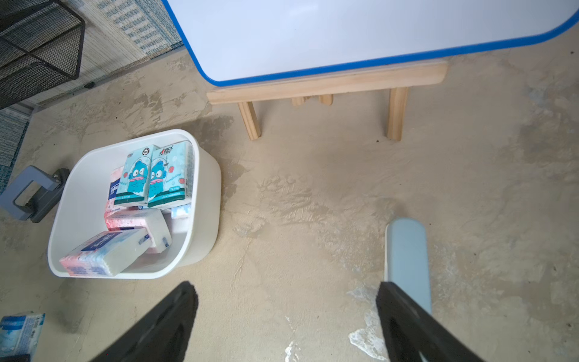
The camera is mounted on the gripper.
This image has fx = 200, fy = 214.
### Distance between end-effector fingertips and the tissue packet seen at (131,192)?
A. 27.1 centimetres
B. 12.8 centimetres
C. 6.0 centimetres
A

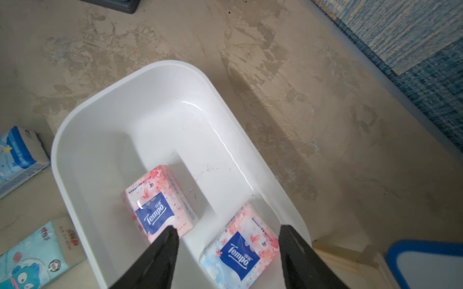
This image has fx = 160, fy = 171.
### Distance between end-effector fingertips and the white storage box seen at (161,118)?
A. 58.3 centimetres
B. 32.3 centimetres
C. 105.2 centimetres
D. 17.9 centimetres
D

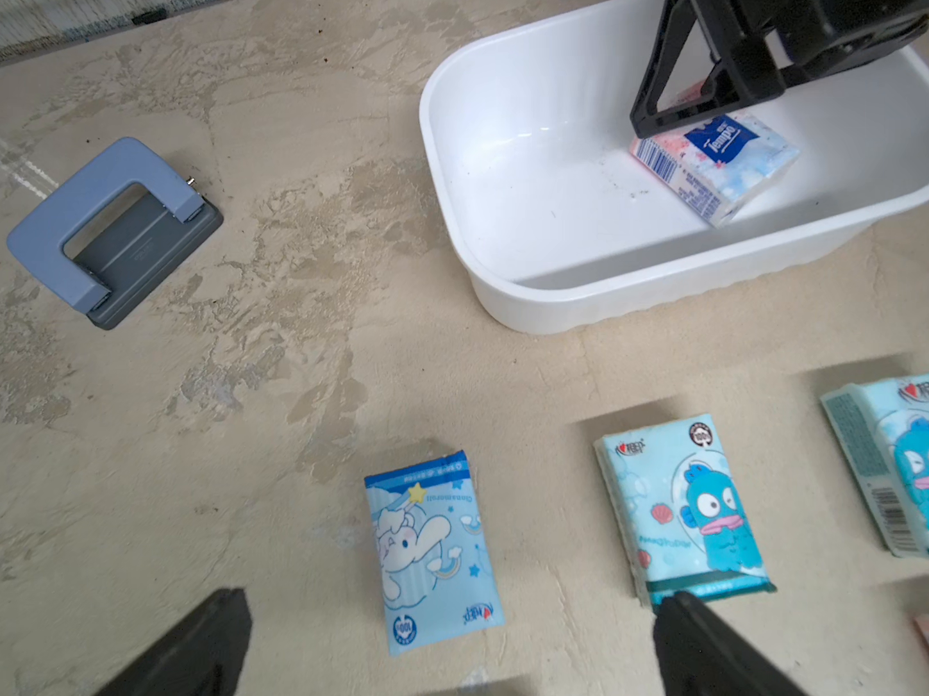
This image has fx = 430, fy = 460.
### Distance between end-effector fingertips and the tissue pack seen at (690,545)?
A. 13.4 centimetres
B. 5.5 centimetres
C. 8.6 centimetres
A

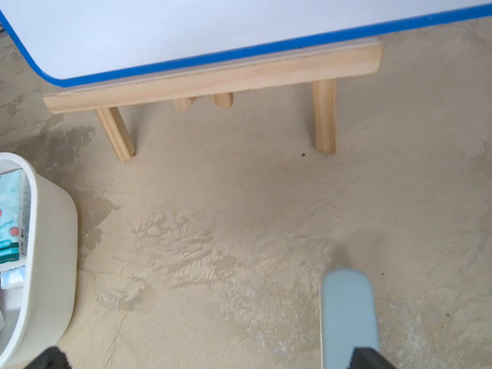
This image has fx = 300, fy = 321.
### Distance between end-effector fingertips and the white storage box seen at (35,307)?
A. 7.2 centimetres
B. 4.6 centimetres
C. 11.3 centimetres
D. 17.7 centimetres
D

